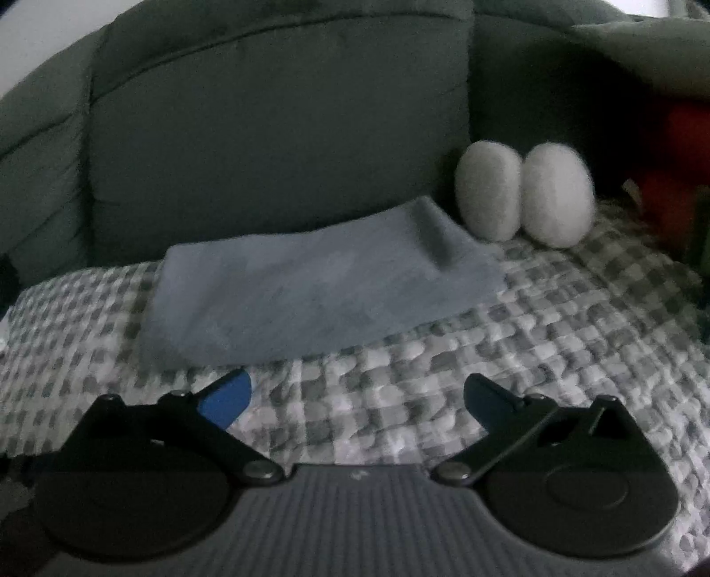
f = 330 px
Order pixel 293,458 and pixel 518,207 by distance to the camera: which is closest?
pixel 293,458
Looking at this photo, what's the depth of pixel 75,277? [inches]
14.8 inches
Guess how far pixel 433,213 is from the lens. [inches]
13.5 inches
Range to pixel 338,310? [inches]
10.1 inches
